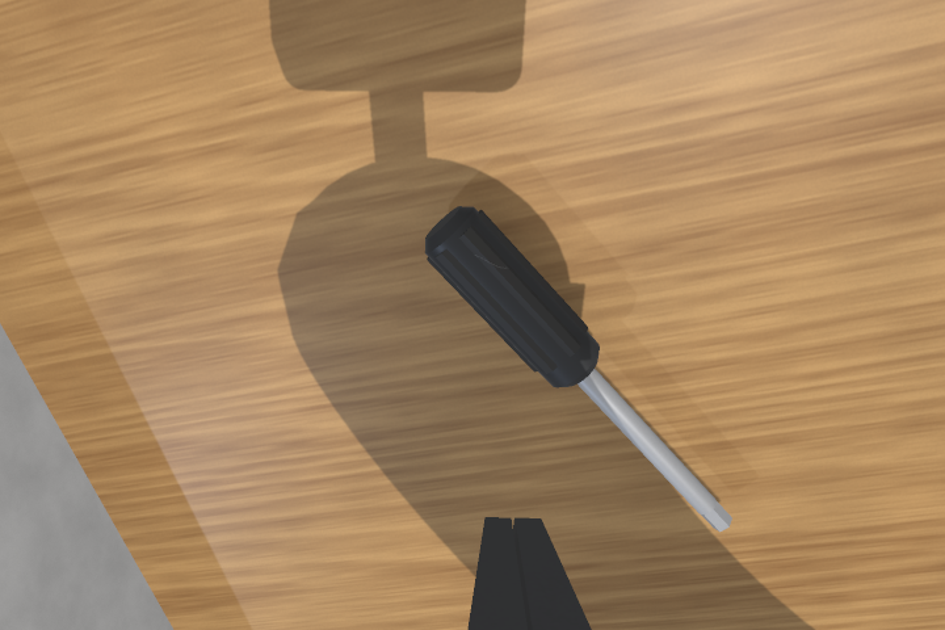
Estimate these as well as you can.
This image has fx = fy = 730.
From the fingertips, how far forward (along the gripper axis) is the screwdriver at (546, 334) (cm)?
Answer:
9.9 centimetres
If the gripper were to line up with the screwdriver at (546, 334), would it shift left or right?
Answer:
right
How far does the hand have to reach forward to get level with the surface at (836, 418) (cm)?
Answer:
11.2 centimetres
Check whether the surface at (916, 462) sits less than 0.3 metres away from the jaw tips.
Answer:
yes
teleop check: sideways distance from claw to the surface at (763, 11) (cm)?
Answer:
right: 7.1 centimetres
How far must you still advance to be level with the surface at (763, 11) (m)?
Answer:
0.100 metres
